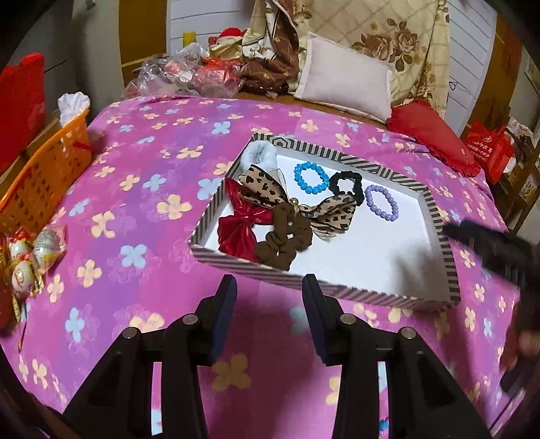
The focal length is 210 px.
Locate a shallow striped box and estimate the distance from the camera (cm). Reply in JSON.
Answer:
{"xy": [445, 247], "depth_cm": 22.5}

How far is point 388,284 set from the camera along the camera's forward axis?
218 millimetres

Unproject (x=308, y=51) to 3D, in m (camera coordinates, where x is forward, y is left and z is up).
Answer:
(0.635, -0.162, 0.740)

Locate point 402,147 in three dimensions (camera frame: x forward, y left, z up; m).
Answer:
(0.418, -0.333, 0.199)

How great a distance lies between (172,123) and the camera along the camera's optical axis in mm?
409

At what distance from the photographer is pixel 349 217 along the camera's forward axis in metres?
0.237

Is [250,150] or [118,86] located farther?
[118,86]

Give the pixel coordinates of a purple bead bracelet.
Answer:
(381, 203)

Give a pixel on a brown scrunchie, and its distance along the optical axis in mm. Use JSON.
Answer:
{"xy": [284, 236], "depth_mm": 209}

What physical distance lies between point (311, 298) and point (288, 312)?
10.6 cm

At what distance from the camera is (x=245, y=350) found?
16.5 cm

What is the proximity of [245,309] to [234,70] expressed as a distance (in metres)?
0.804

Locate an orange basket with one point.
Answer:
(44,176)

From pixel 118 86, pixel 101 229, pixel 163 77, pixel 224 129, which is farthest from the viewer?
pixel 118 86

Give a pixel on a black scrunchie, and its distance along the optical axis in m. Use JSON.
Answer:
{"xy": [346, 185], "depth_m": 0.316}

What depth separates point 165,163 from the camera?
315 millimetres

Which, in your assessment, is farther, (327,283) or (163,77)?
(163,77)

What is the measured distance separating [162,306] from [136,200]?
16.9 centimetres

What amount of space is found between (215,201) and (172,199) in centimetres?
8.3

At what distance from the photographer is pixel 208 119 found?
16.85 inches

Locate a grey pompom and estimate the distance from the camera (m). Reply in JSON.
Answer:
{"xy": [262, 154], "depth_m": 0.263}

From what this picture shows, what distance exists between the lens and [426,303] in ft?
0.568

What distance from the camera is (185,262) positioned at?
21.3 centimetres
